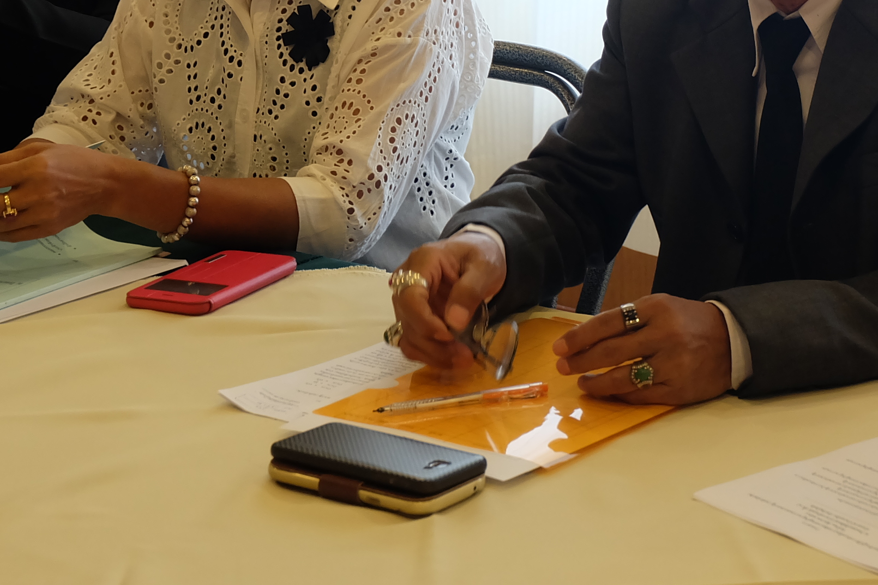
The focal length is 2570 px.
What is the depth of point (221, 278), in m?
2.277
